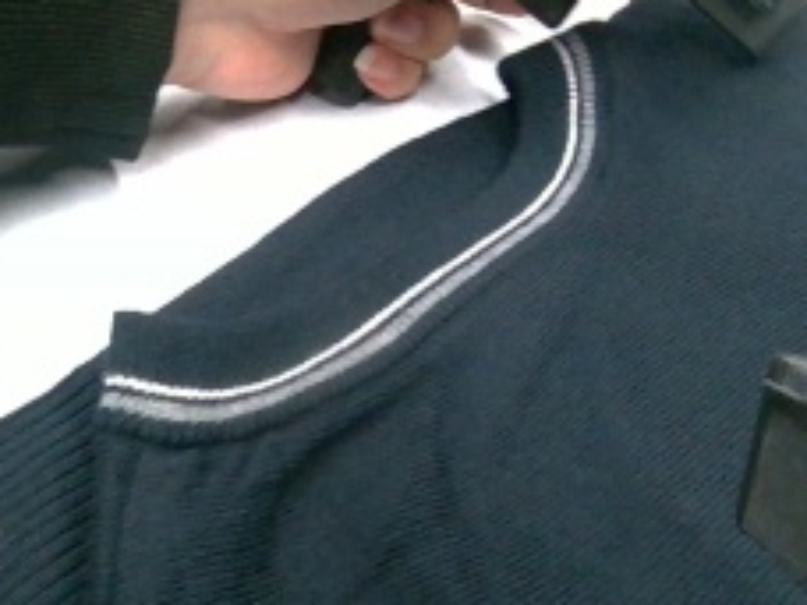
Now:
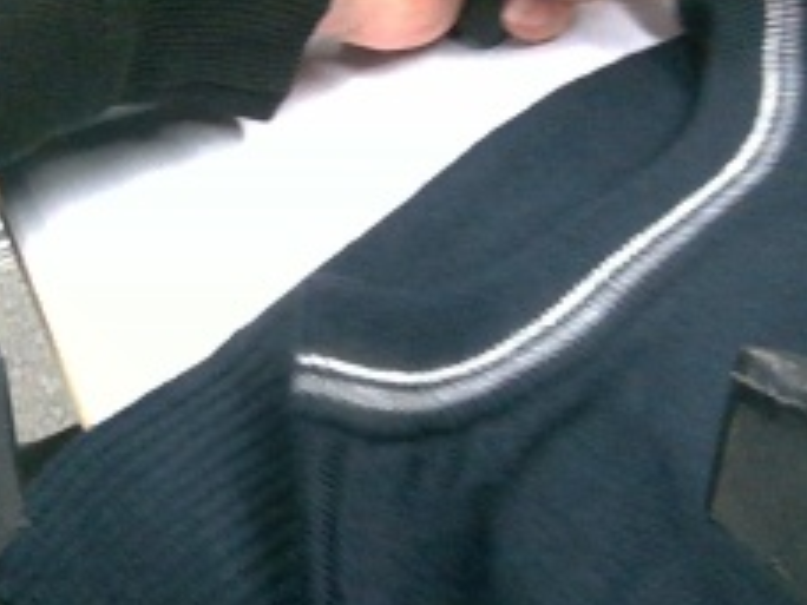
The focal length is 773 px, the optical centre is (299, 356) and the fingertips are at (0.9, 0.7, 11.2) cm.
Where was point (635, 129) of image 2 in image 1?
[453, 180]
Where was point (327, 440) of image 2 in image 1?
[122, 447]
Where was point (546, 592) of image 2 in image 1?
[317, 573]
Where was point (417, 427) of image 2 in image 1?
[206, 435]
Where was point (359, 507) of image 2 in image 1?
[144, 503]
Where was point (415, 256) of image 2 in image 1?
[244, 295]
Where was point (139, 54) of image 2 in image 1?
[1, 101]
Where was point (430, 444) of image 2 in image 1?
[218, 449]
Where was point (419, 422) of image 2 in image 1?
[208, 431]
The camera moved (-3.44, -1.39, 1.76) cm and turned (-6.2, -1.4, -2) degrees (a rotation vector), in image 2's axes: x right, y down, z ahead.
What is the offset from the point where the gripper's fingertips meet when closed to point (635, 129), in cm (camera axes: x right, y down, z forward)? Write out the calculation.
In image 1: (453, 180)
Lens distortion: small
Corrected for the turn = (453, 180) rotated by (6.2, 1.4, 2) degrees = (486, 94)
Shift in x = 486 - 635 = -149 px
Pixels from centre = 486 - 299 = 187 px
Depth = (focal length × move right - pixels from centre × move ahead) / shift = (773 × (-3.44) - 187 × 1.76) / (-149) = (-2659.12 - 329.12) / (-149) = -2988.24 / (-149) = 20.1 cm
Right of the camera = (x - centre x) × depth / focal length = (635 - 299) × 20.1 / 773 = 8.7 cm
Down from the camera = (y - centre y) × depth / focal length = (129 - 356) × 20.1 / 773 = -5.9 cm
From the fingertips = (right, down, depth) - fingertips = (8.7, -5.9, 20.1) - (0.9, 0.7, 11.2) = (7.8, -6.6, 8.9) cm
Between the fingers? no
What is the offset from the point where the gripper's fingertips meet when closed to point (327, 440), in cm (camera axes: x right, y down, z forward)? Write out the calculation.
In image 1: (122, 447)
Lens distortion: small
Corrected for the turn = (122, 447) rotated by (6.2, 1.4, 2) degrees = (141, 357)
Shift in x = 141 - 327 = -186 px
Pixels from centre = 141 - 299 = -158 px
Depth = (focal length × move right - pixels from centre × move ahead) / shift = (773 × (-3.44) - (-158) × 1.76) / (-186) = (-2659.12 - (-278.08)) / (-186) = -2381.04 / (-186) = 12.8 cm
Right of the camera = (x - centre x) × depth / focal length = (327 - 299) × 12.8 / 773 = 0.5 cm
Down from the camera = (y - centre y) × depth / focal length = (440 - 356) × 12.8 / 773 = 1.4 cm
From the fingertips = (right, down, depth) - fingertips = (0.5, 1.4, 12.8) - (0.9, 0.7, 11.2) = (-0.4, 0.7, 1.6) cm
Between the fingers? maybe
